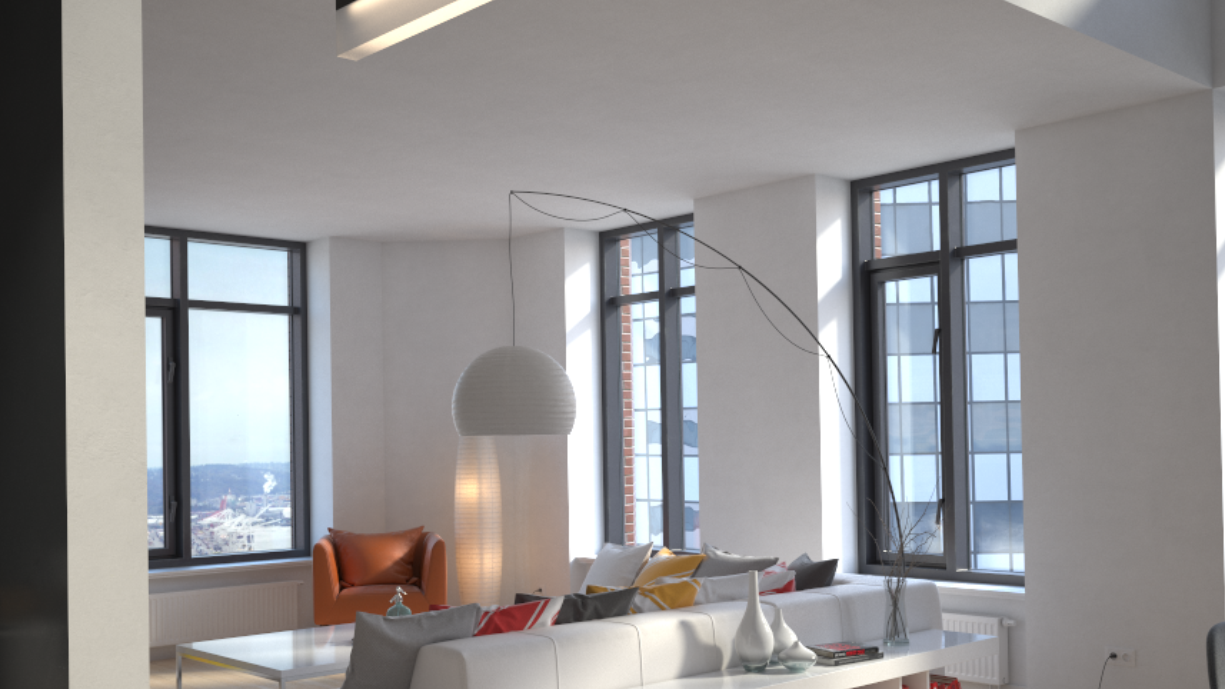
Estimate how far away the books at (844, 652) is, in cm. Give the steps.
Edges: (814, 654), (881, 649)
Actual size ≈ 28.0 cm
Size in pixels = √((881 − 814)² + (654 − 649)²) = 67 px
Focal length ≈ 1270 px
Distance from the camera = focal length × actual size ÷ size in pixels = 1270 × 28.0 ÷ 67 = 530.7 cm
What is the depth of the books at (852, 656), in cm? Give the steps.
Edges: (816, 656), (880, 649)
Actual size ≈ 27.3 cm
Size in pixels = √((880 − 816)² + (656 − 649)²) = 64 px
Distance from the camera = focal length × actual size ÷ size in pixels = 1270 × 27.3 ÷ 64 = 541.7 cm
